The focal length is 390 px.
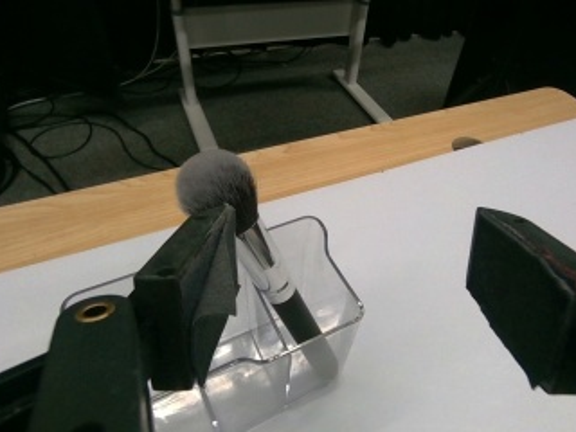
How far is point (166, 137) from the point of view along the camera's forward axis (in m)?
1.537

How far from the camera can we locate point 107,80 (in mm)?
1448

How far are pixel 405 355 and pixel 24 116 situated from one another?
178.8 cm

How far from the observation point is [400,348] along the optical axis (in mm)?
273

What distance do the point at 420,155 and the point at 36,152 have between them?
142.9 cm

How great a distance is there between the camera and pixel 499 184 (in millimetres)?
393

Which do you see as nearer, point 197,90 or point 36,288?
point 36,288

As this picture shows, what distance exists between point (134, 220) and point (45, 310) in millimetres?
112

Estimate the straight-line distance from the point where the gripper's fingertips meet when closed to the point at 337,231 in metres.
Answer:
0.235

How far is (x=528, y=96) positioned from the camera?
559mm

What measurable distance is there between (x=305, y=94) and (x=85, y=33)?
2.879ft

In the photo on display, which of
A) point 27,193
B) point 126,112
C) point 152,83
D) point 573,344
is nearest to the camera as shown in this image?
point 573,344

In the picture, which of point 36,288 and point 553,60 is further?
point 553,60

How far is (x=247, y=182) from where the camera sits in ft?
0.565

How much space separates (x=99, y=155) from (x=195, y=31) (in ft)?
1.912

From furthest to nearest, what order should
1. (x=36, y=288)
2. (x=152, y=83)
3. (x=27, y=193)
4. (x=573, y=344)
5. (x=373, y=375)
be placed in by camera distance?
(x=152, y=83) > (x=27, y=193) > (x=36, y=288) > (x=373, y=375) > (x=573, y=344)

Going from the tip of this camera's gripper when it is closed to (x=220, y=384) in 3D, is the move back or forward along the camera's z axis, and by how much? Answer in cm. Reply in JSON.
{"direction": "forward", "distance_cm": 6.3}

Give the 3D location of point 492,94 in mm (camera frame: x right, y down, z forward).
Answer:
(763, -454, 1404)

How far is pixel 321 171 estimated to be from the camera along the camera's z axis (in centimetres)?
42.8

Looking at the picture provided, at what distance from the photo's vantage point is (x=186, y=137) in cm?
154.2

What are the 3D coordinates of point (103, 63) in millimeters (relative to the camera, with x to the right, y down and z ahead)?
(-632, -524, 1384)

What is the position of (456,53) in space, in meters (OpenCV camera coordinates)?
(0.963, -0.933, 2.164)

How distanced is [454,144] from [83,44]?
133.7 centimetres

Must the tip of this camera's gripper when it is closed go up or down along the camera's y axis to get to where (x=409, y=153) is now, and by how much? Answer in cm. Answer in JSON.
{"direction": "up", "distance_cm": 8.1}

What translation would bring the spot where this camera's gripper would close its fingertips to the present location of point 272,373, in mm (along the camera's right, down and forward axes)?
(-25, 69, 78)

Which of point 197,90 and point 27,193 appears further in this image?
point 197,90

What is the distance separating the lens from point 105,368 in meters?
0.056
